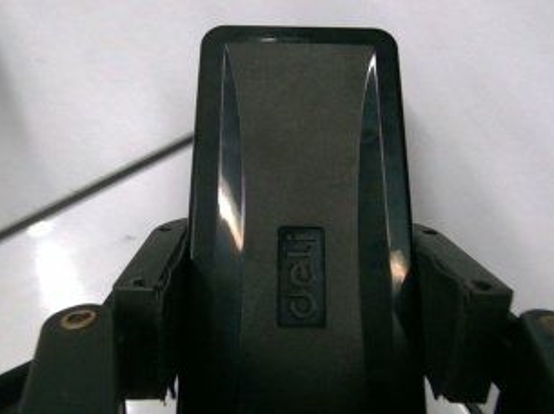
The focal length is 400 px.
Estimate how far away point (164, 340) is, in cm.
6.5
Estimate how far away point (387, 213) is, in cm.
7.9
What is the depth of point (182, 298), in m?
0.074
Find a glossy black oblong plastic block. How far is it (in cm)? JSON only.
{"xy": [298, 367], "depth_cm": 7.2}
